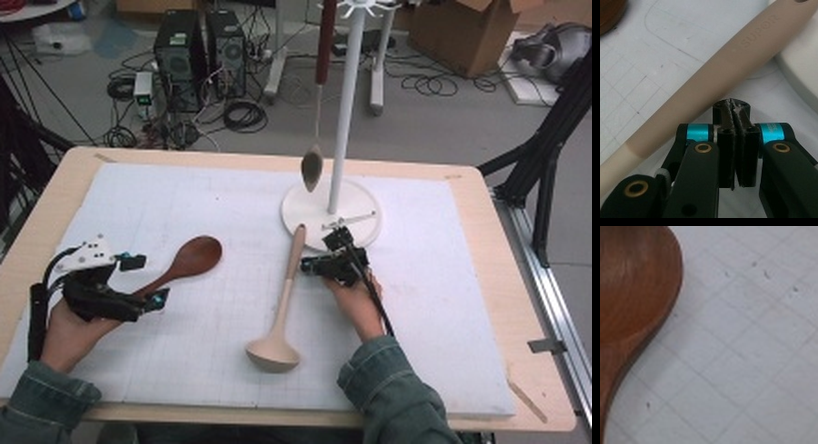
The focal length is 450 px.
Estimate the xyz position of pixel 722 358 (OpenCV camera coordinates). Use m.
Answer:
(0.005, 0.010, 0.195)

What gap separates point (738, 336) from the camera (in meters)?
0.203

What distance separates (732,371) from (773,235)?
9.6 cm

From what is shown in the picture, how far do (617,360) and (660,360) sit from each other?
23 mm

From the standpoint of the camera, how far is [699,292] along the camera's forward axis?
0.217m

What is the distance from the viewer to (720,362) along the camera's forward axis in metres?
0.193

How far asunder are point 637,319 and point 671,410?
41 millimetres

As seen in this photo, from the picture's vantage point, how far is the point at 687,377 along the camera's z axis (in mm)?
187

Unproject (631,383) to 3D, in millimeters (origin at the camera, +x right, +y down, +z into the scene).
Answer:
(-32, 19, 182)

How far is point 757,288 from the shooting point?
0.224 m

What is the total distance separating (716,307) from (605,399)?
7.4cm

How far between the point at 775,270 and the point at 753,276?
0.045 ft

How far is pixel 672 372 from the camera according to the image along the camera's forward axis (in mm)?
188

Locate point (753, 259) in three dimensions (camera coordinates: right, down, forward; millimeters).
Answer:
(23, -40, 236)

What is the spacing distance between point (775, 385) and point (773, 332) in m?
0.028

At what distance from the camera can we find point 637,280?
0.207m

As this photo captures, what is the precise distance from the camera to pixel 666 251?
215mm

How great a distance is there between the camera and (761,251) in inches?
9.46
